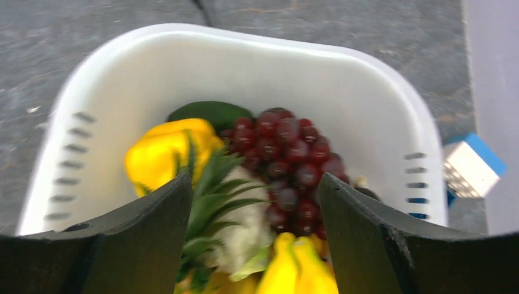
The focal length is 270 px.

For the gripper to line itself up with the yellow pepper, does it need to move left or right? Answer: left
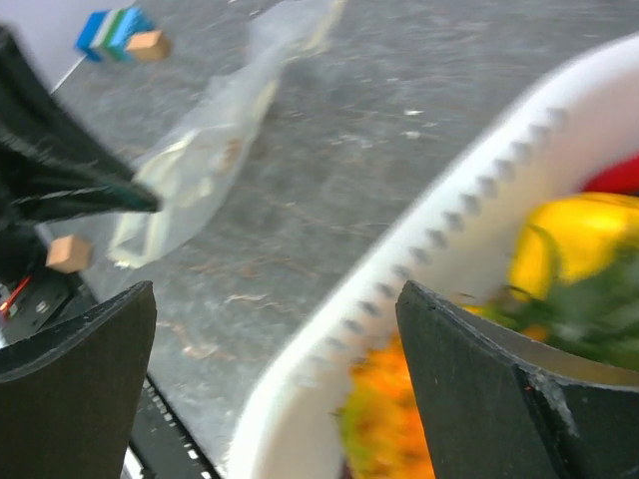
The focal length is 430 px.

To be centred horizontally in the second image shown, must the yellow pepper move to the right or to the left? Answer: left
